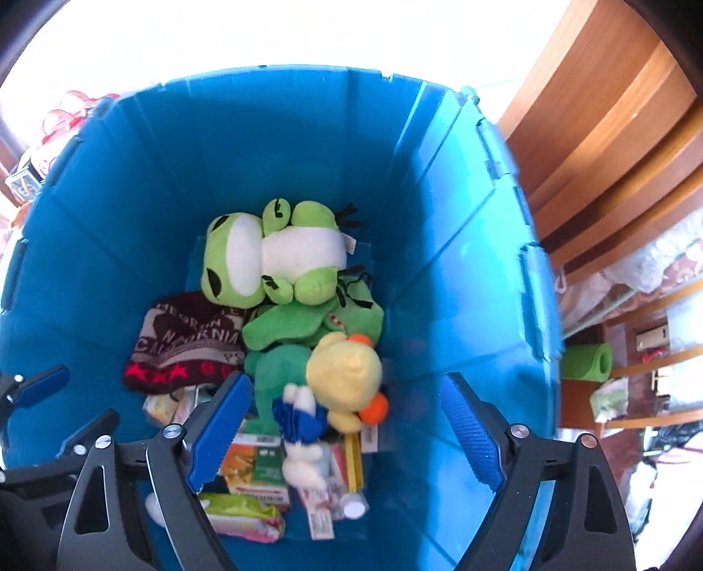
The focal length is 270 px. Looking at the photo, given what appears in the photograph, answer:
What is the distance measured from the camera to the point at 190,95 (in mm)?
183

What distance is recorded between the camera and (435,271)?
22.4 cm

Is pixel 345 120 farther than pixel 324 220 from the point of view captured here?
No

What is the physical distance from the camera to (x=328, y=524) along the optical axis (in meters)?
0.258

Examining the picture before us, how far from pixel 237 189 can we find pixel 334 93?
185mm

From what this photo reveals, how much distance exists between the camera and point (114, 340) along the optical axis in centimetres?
22.4

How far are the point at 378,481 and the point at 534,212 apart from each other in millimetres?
507

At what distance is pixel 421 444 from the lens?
0.218m

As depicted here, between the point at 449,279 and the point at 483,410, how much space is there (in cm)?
13.5

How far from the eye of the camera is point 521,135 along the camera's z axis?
28.1cm

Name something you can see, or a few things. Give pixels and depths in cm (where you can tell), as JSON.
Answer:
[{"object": "blue scarf", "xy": [303, 439], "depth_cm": 23.5}, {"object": "yellow duck", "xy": [345, 377], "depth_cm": 26.0}, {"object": "wooden shelf", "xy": [659, 419]}, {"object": "green roll", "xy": [587, 360]}]

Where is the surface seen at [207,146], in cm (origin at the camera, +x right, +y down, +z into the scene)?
(-16.2, -17.6, 25.1)

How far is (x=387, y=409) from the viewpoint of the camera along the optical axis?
29.2 cm

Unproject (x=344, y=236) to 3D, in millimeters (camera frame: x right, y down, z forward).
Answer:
(-2, -83, 362)

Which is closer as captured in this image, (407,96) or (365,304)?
(407,96)

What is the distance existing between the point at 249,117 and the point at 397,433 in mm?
372

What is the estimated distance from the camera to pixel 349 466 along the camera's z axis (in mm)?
273
